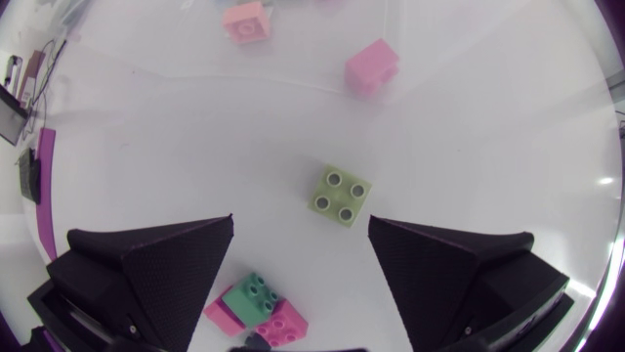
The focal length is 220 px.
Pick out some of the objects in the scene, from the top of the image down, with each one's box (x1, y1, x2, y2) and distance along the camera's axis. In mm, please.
light pink toy block: [223, 1, 271, 44], 144 mm
light pink toy block: [345, 39, 399, 97], 122 mm
teal toy block: [309, 164, 372, 227], 135 mm
teal toy block: [222, 273, 279, 328], 128 mm
light pink toy block: [203, 286, 245, 336], 128 mm
light pink toy block: [255, 299, 308, 347], 132 mm

